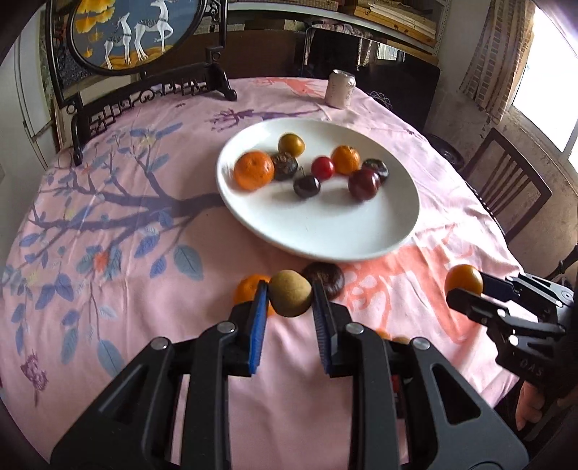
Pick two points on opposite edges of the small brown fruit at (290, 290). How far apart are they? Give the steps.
Actual size ≈ 2.5 cm
Opposite edges: (290, 270), (290, 317)
Size in pixels = 317 - 270 = 47 px
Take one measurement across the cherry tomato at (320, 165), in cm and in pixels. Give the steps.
Actual size ≈ 2.9 cm
Opposite edges: (314, 160), (332, 175)
Size in pixels = sqrt((332 - 314)^2 + (175 - 160)^2) = 23 px
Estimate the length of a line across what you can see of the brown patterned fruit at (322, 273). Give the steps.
Actual size ≈ 3.7 cm
Opposite edges: (311, 263), (342, 291)
Size in pixels = sqrt((342 - 311)^2 + (291 - 263)^2) = 42 px
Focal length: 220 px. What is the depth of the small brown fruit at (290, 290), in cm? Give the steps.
Distance from the camera = focal length * actual size / size in pixels = 220 * 2.5 / 47 = 11.7 cm
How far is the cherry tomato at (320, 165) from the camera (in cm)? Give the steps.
Distance from the camera = focal length * actual size / size in pixels = 220 * 2.9 / 23 = 27.7 cm
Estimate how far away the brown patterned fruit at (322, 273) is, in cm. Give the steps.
Distance from the camera = focal length * actual size / size in pixels = 220 * 3.7 / 42 = 19.4 cm
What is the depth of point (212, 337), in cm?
6.7
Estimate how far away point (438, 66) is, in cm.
97.4
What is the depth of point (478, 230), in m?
0.272
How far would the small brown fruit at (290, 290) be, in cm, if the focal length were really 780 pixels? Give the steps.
Distance from the camera = focal length * actual size / size in pixels = 780 * 2.5 / 47 = 41.5 cm
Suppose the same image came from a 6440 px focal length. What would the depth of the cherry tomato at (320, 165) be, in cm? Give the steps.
Distance from the camera = focal length * actual size / size in pixels = 6440 * 2.9 / 23 = 812.0 cm
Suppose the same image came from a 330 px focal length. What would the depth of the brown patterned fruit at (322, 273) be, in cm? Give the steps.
Distance from the camera = focal length * actual size / size in pixels = 330 * 3.7 / 42 = 29.1 cm
